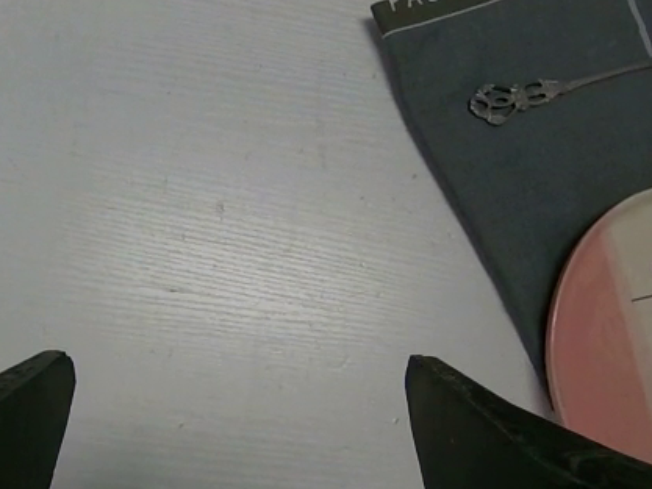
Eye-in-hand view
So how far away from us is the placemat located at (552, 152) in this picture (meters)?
about 0.381m

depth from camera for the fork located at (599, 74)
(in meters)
about 0.401m

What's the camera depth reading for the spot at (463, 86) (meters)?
about 0.375m

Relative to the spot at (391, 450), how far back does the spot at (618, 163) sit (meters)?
about 0.065m

